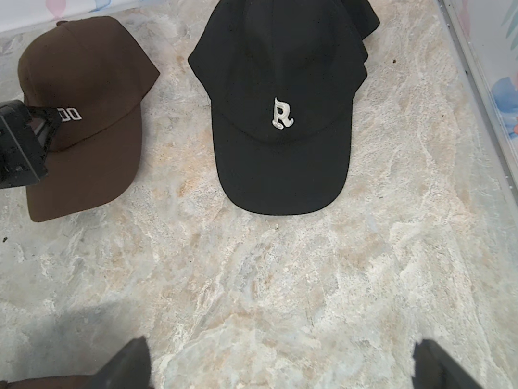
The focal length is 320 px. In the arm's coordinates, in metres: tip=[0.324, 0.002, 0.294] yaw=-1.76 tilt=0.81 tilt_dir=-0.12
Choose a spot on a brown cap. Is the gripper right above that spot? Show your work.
Brown cap: at (87, 71)
Going straight down, the gripper lands at: (305, 312)
Gap right in the picture ≈ -0.254 m
Gap up in the picture ≈ 0.249 m
Picture right, in the arm's axes = (cos(yaw), sin(yaw)) = (cos(-1.76), sin(-1.76)) = (-0.188, -0.982)
Picture up, in the arm's axes = (-sin(yaw), cos(yaw)) = (0.982, -0.188)
Move = gap right * picture right + gap up * picture up = -0.254 * (-0.188, -0.982) + 0.249 * (0.982, -0.188) = (0.292, 0.203) m
Goal = tip + move = (0.324, 0.002) + (0.292, 0.203) = (0.616, 0.205) m
Length of the move = sqrt(0.292^2 + 0.203^2) = 0.356 m
Lined up (within 0.02 m)? 0.356 >= 0.02, so no
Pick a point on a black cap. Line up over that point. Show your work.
Black cap: at (276, 59)
Going straight down, the gripper lands at: (305, 312)
Gap right in the picture ≈ -0.024 m
Gap up in the picture ≈ 0.222 m
Picture right, in the arm's axes = (cos(yaw), sin(yaw)) = (cos(-1.76), sin(-1.76)) = (-0.188, -0.982)
Picture up, in the arm's axes = (-sin(yaw), cos(yaw)) = (0.982, -0.188)
Move = gap right * picture right + gap up * picture up = -0.024 * (-0.188, -0.982) + 0.222 * (0.982, -0.188) = (0.223, -0.018) m
Goal = tip + move = (0.324, 0.002) + (0.223, -0.018) = (0.547, -0.016) m
Length of the move = sqrt(0.223^2 + (-0.018)^2) = 0.224 m
Already lined up (within 0.02 m)? 0.224 >= 0.02, so no
